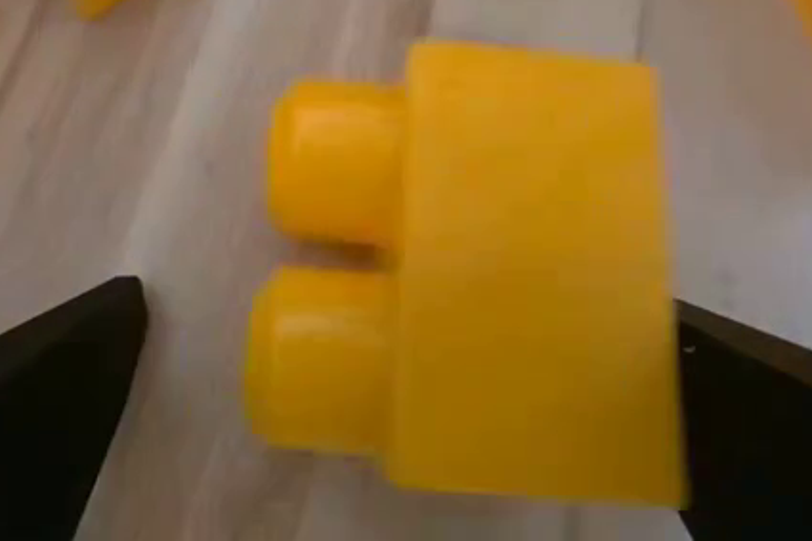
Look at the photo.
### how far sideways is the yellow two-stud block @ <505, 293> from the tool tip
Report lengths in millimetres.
Right by 15 millimetres.

